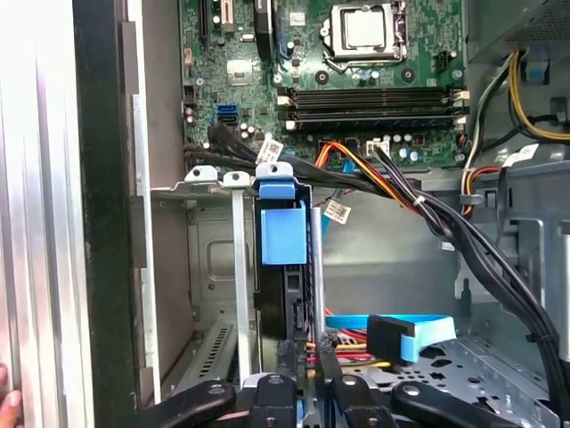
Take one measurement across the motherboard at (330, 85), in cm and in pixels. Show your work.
Real span: about 24.1 cm
Opposite edges: (183, 85), (463, 85)
Span in pixels = 463 - 183 = 280 px
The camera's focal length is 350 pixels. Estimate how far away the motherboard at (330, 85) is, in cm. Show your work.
Distance = focal length * real span / span in pixels = 350 * 24.1 / 280 = 30.1 cm
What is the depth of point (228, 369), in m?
0.225
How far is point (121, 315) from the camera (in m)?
0.149
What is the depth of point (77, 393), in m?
0.322
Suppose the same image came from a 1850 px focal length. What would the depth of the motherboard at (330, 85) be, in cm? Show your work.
Distance = focal length * real span / span in pixels = 1850 * 24.1 / 280 = 159.2 cm
